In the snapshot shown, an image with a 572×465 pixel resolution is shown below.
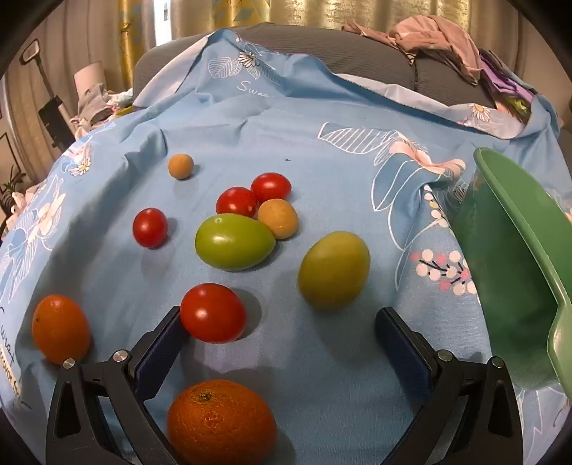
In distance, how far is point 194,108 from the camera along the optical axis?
12.60 inches

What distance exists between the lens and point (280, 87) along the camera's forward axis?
1.280 feet

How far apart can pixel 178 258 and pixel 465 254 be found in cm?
18.4

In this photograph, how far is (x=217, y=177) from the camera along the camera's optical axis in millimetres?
194

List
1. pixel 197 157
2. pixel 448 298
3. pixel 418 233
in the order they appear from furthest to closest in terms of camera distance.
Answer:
pixel 197 157, pixel 418 233, pixel 448 298

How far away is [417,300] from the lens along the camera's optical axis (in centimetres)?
10.1

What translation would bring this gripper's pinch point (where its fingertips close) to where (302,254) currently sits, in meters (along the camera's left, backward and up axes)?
(-0.010, -0.011, 0.031)

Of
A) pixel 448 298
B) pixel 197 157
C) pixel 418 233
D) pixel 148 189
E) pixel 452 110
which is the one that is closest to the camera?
pixel 448 298

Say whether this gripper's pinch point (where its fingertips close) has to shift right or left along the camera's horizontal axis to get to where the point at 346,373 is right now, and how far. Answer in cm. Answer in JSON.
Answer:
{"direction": "right", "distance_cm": 2.8}

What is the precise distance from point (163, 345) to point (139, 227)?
9.1 centimetres

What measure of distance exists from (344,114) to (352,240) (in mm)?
311

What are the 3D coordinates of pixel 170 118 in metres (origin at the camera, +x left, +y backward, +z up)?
(0.199, -0.300, 0.221)

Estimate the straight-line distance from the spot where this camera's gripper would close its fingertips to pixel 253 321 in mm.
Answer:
26

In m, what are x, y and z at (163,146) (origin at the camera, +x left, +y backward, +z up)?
(0.144, -0.213, 0.118)

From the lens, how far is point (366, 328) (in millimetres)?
106

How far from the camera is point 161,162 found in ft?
0.696

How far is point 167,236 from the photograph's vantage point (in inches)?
5.82

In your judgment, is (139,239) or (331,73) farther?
(331,73)

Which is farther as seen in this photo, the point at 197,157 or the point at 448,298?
the point at 197,157

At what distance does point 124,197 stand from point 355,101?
0.471 metres

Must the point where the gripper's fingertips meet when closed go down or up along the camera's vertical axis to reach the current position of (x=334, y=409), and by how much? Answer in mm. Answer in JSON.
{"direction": "down", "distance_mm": 38}

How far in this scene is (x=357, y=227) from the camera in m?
0.156

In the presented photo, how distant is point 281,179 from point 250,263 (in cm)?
7.4

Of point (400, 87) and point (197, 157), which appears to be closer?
point (197, 157)

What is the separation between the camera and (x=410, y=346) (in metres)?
0.072

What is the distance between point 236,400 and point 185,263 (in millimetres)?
97

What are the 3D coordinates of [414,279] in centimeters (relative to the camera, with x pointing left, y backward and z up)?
(-7.3, -10.9, -1.9)
